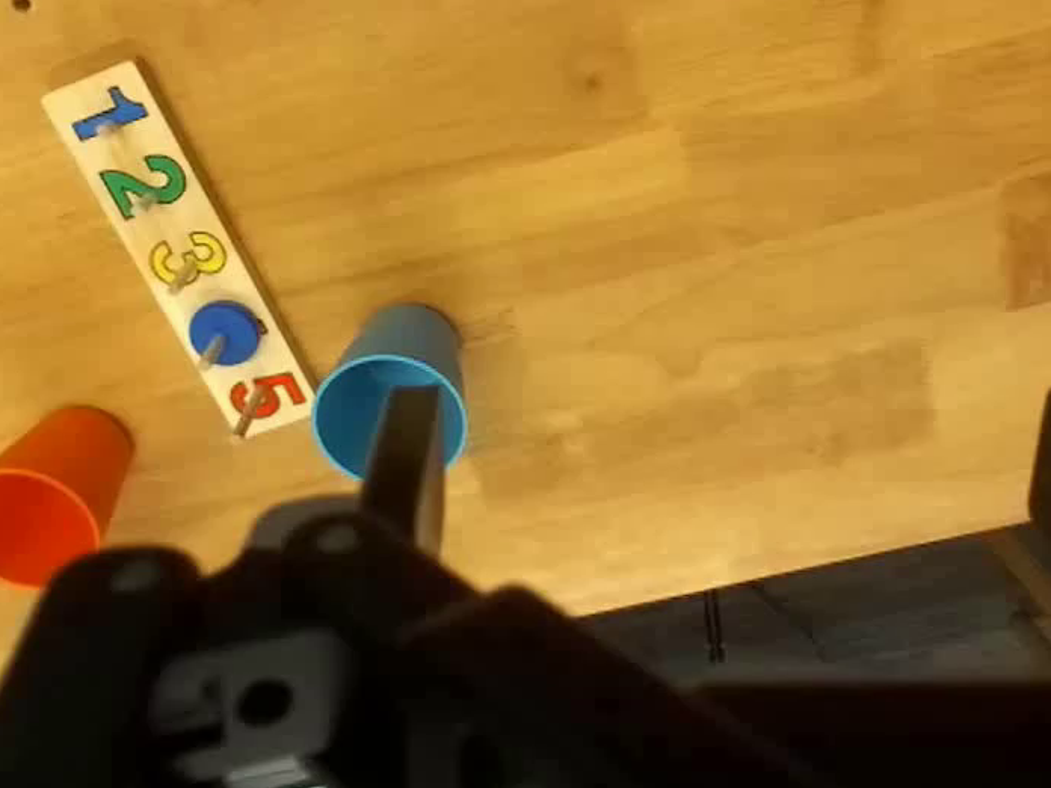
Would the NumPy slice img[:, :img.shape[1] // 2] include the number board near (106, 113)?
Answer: Yes.
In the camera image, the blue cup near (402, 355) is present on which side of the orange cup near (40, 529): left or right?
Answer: Right.
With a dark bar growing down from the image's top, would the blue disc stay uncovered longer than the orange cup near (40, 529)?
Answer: No.
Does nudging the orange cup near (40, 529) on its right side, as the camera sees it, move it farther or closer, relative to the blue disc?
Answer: Farther.
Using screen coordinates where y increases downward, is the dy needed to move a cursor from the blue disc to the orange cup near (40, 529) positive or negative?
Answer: Positive.
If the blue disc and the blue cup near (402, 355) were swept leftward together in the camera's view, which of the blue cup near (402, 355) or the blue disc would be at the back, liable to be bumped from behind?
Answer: The blue cup.
